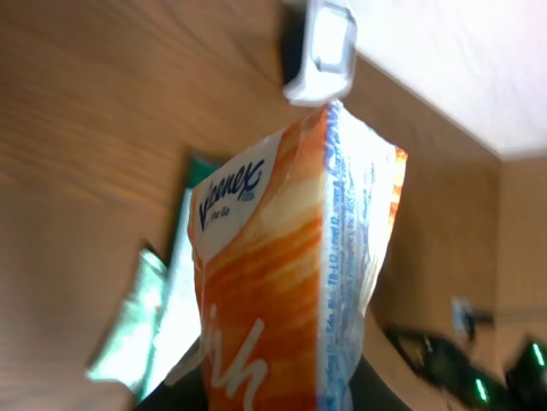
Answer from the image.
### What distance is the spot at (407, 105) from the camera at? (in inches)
30 in

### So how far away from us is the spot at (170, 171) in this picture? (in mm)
430 mm

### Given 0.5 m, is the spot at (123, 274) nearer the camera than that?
yes

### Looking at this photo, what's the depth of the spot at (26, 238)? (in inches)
13 in

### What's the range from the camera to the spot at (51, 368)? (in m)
0.34 m

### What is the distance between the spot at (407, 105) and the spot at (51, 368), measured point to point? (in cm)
73 cm

